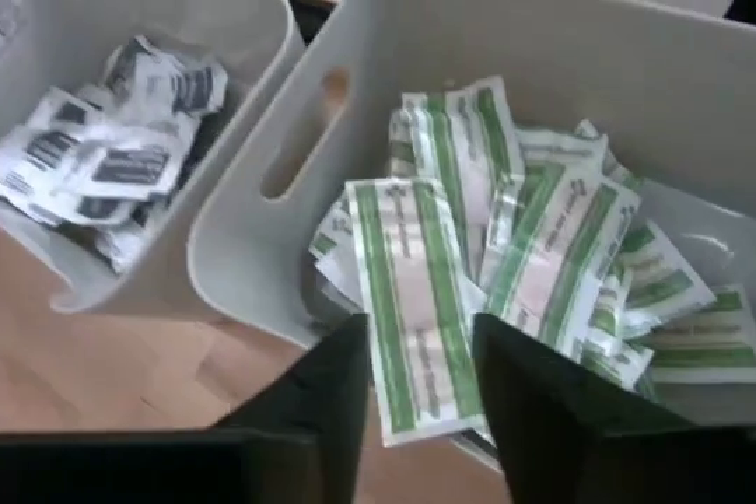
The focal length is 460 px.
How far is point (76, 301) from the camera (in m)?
0.151
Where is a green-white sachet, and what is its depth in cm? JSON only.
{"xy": [401, 216], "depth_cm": 15.8}
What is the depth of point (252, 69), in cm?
24.2
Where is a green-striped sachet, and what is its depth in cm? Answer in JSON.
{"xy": [669, 294], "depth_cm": 15.1}
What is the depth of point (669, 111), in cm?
15.2
